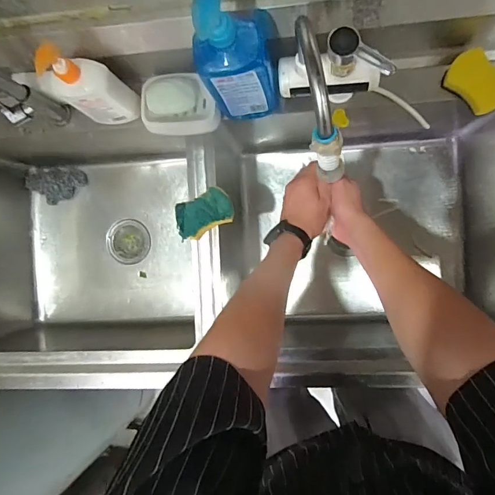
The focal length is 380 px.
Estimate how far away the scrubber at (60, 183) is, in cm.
95.4
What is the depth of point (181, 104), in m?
0.62
